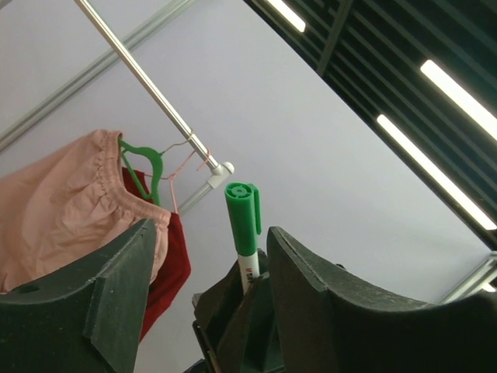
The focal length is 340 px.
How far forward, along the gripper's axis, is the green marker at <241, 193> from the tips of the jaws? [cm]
0.7cm
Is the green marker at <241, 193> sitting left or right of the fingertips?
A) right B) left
A) right
